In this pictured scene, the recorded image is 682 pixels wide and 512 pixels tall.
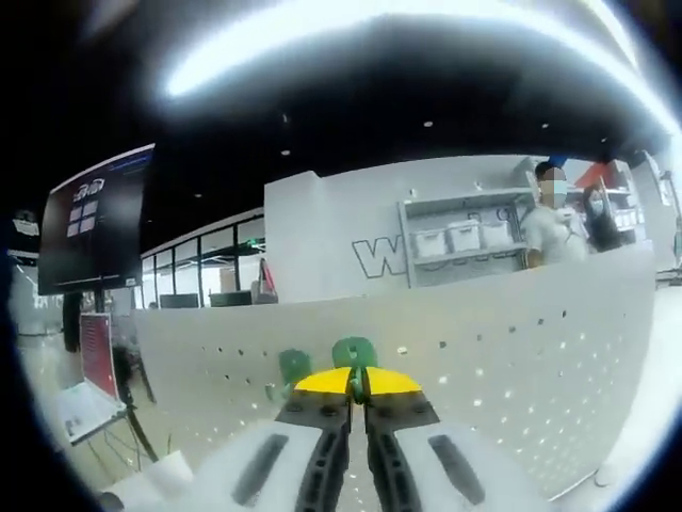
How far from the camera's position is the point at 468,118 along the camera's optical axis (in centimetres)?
200.5

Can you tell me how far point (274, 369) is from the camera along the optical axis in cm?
15.0

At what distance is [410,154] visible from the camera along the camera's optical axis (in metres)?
2.69

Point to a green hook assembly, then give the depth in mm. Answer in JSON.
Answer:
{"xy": [354, 351], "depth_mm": 127}

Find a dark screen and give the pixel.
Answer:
[95,229]

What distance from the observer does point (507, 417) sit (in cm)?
11.2

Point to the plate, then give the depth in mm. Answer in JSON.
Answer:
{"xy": [294, 366], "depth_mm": 146}

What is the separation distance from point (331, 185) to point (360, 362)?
2.97 meters

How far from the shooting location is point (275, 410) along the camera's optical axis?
0.15m

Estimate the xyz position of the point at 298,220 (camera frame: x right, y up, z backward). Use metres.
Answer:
(-0.704, 0.524, -2.732)

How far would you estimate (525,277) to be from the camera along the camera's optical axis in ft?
0.39

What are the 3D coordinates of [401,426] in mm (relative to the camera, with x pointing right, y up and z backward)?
(16, -55, -60)

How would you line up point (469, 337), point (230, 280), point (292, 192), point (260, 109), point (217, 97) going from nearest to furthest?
1. point (469, 337)
2. point (217, 97)
3. point (260, 109)
4. point (292, 192)
5. point (230, 280)

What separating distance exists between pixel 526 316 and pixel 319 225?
2.68 meters

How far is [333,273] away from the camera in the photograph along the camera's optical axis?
2.75 metres

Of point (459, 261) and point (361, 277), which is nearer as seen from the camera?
point (459, 261)

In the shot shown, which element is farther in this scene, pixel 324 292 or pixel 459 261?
pixel 324 292

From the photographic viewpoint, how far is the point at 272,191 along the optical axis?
2.83m

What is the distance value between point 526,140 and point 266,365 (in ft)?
12.15

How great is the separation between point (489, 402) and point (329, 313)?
13.5cm
